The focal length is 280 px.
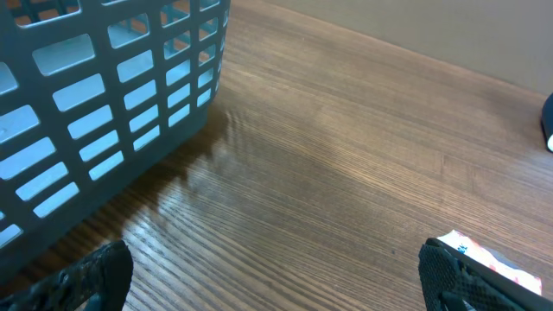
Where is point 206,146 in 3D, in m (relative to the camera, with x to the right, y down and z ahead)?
(-0.075, -0.010, 0.299)

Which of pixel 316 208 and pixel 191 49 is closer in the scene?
pixel 191 49

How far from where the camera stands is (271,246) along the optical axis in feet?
0.772

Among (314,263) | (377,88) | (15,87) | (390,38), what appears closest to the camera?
(15,87)

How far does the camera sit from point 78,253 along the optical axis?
20.9 cm

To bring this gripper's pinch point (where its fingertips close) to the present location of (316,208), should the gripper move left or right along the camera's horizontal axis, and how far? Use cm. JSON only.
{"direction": "right", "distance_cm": 3.8}

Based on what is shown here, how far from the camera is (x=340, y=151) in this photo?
323mm

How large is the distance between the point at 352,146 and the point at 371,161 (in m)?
0.028

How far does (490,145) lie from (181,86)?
0.394 m

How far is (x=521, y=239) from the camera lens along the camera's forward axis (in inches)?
10.89

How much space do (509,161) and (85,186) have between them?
46.0 centimetres

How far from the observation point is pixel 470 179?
0.323 m

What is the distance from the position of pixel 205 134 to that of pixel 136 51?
0.496 ft

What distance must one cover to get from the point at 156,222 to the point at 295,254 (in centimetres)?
11.9

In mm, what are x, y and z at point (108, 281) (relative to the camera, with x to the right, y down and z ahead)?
(-50, 37, 82)

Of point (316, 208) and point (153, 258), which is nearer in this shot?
point (153, 258)

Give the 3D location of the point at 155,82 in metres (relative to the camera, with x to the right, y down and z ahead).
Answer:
(-0.085, -0.051, 0.194)

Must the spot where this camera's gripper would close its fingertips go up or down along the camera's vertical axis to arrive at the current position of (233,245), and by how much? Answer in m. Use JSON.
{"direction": "down", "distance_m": 0.040}

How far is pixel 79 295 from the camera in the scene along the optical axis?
71 mm

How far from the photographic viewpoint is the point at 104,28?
5.47 inches

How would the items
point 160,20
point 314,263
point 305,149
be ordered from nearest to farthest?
point 160,20
point 314,263
point 305,149

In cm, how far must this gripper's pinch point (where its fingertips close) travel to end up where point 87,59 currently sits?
13.4

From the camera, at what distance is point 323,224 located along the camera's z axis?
25.6 centimetres

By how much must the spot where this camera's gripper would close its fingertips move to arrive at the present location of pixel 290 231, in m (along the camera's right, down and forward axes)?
(0.013, 0.032, 0.152)

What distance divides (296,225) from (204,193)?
0.294 feet

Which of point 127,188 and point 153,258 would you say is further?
point 127,188

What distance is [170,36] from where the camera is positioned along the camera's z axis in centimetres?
18.2
